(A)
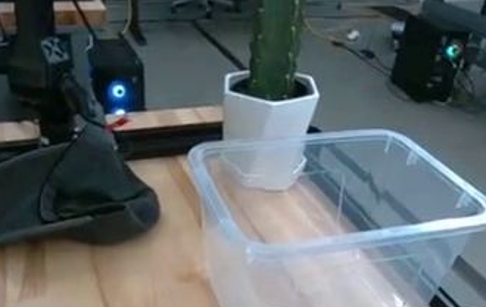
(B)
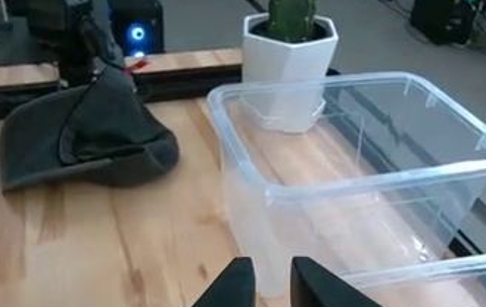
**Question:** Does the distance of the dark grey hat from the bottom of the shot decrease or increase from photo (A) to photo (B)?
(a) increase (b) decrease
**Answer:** (a)

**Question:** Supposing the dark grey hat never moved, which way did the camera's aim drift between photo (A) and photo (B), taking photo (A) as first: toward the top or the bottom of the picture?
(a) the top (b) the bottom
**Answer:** (b)

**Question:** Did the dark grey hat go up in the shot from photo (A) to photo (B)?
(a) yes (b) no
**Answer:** (a)

